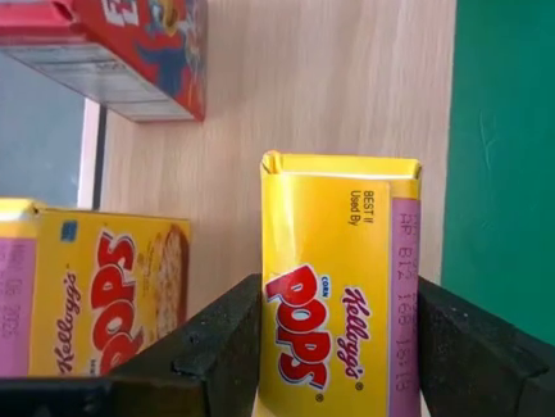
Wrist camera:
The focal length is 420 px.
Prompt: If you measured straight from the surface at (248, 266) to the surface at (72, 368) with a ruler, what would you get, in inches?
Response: about 4.4 inches

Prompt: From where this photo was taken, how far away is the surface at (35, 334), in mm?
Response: about 120 millimetres

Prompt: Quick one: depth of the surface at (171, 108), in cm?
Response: about 21.0 centimetres

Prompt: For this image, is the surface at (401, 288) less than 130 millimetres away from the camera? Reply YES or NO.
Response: YES

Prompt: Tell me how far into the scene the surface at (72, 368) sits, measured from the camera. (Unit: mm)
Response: about 136 millimetres

